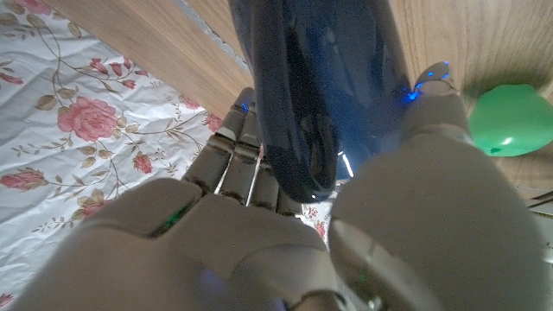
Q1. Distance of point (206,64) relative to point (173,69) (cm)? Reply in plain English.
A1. The straight-line distance between point (173,69) and point (206,64) is 10.0cm.

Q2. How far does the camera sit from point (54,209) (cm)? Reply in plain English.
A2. Relative to the camera, point (54,209) sits at a depth of 35.5cm.

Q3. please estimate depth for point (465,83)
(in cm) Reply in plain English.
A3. Seen from the camera, point (465,83) lies at a depth of 24.6cm.

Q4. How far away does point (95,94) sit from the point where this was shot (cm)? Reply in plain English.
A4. Point (95,94) is at a depth of 38.5cm.

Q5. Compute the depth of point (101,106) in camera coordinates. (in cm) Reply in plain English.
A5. From the lens, point (101,106) is about 39.3cm away.

